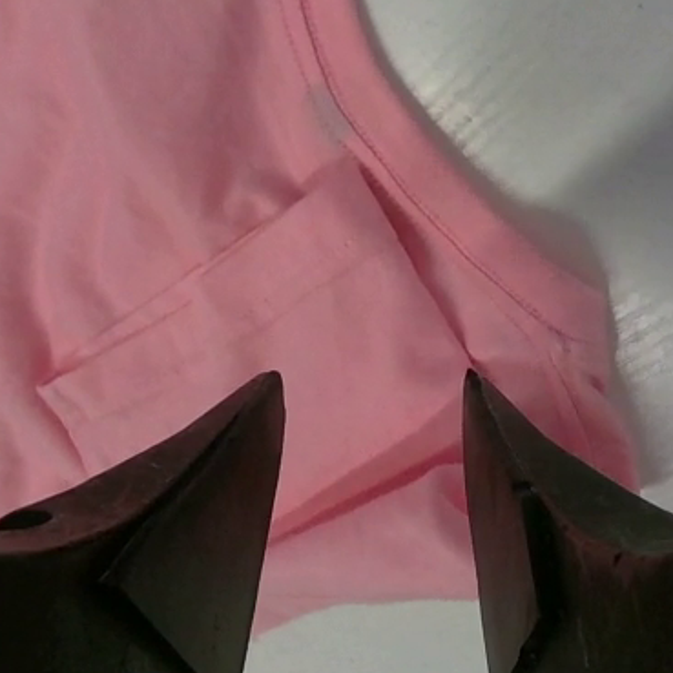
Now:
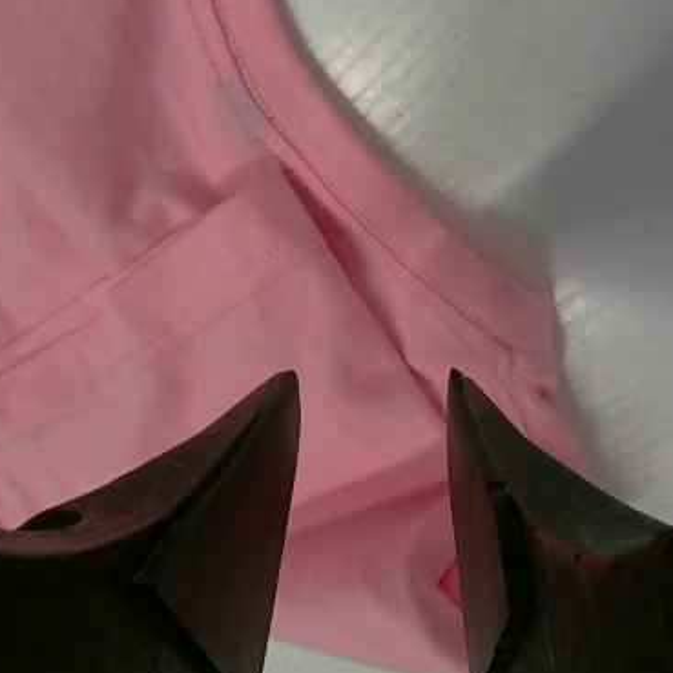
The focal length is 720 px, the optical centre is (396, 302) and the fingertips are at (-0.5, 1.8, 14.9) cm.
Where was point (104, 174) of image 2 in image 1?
[203, 172]
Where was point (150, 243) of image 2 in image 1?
[238, 234]
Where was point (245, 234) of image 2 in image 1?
[323, 226]
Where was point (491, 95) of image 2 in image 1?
[552, 102]
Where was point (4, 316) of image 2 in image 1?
[105, 302]
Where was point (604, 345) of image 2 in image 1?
[657, 339]
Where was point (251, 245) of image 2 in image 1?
[328, 236]
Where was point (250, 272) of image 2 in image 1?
[327, 262]
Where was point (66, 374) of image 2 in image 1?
[156, 356]
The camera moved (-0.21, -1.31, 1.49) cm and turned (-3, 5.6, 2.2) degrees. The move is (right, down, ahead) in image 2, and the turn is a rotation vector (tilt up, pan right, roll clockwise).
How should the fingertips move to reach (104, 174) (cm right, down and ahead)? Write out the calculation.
Same point in image 1: (203, 172)
Lens distortion: small
Corrected for the turn = (203, 172) rotated by (3, -5.6, -2.2) degrees = (117, 137)
Disparity in y = 137 - 174 = -37 px
Pixels from centre = 137 - 302 = -165 px
Depth = (focal length · move down - pixels from centre · move ahead) / disparity = (720 · (-1.31) - (-165) · 1.49) / (-37) = (-943.2 - (-245.85)) / (-37) = -697.35 / (-37) = 18.8 cm
Right of the camera = (x - centre x) · depth / focal length = (104 - 396) · 18.8 / 720 = -7.6 cm
Down from the camera = (y - centre y) · depth / focal length = (174 - 302) · 18.8 / 720 = -3.3 cm
From the fingertips = (right, down, depth) - fingertips = (-7.6, -3.3, 18.8) - (-0.5, 1.8, 14.9) = (-7.1, -5.1, 3.9) cm
Between the fingers? no
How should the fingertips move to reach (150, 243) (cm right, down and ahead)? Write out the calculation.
Same point in image 1: (238, 234)
Lens distortion: small
Corrected for the turn = (238, 234) rotated by (3, -5.6, -2.2) degrees = (158, 201)
Disparity in y = 201 - 243 = -42 px
Pixels from centre = 201 - 302 = -101 px
Depth = (focal length · move down - pixels from centre · move ahead) / disparity = (720 · (-1.31) - (-101) · 1.49) / (-42) = (-943.2 - (-150.49)) / (-42) = -792.71 / (-42) = 18.9 cm
Right of the camera = (x - centre x) · depth / focal length = (150 - 396) · 18.9 / 720 = -6.5 cm
Down from the camera = (y - centre y) · depth / focal length = (243 - 302) · 18.9 / 720 = -1.5 cm
From the fingertips = (right, down, depth) - fingertips = (-6.5, -1.5, 18.9) - (-0.5, 1.8, 14.9) = (-6.0, -3.3, 4.0) cm
Between the fingers? no
